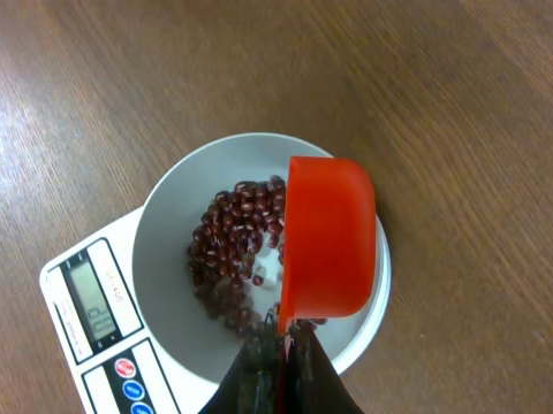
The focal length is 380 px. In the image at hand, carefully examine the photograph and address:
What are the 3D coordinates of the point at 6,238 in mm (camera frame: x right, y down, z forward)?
(-206, 24, 289)

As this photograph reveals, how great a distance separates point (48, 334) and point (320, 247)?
251 millimetres

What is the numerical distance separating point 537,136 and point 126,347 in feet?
1.018

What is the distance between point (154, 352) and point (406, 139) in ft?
0.722

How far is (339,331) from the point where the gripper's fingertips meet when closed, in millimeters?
91

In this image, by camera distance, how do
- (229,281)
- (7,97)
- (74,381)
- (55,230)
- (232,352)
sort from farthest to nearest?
(7,97), (55,230), (74,381), (229,281), (232,352)

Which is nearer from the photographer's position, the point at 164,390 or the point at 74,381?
the point at 164,390

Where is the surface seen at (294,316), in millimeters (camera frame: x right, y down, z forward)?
(5, 31, 106)

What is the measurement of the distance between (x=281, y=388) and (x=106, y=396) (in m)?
0.214

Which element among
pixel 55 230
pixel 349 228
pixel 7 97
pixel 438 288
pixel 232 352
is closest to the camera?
pixel 349 228

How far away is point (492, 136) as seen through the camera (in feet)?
0.840

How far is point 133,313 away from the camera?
243 mm

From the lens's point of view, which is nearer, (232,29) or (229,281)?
(229,281)

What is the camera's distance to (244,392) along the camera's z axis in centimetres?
6.1

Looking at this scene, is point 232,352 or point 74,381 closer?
point 232,352

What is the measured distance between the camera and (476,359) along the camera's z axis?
22.9 cm

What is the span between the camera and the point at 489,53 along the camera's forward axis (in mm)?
268

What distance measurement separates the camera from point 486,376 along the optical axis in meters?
0.227

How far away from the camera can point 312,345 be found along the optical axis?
79mm

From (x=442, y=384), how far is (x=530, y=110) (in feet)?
0.644

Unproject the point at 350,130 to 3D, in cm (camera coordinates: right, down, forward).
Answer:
(5.4, -5.6, 27.0)

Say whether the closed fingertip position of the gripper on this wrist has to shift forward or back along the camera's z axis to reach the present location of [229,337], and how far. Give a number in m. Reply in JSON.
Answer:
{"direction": "forward", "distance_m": 0.113}

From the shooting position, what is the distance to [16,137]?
12.05 inches

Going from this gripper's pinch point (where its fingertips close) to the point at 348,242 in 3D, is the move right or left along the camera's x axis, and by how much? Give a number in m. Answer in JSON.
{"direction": "right", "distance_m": 0.018}

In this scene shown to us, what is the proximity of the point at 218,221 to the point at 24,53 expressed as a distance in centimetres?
24.9

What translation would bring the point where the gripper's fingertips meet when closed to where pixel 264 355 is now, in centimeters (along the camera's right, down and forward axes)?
(-0.5, -0.5, -2.0)

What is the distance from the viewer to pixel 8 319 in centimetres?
27.6
